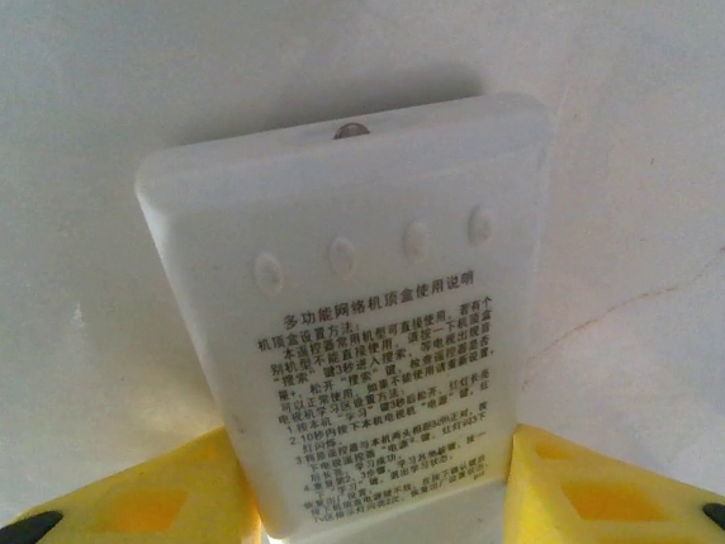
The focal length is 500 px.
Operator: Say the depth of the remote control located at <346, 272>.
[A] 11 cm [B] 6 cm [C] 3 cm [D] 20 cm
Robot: B
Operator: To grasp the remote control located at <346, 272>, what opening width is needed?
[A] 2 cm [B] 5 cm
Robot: B
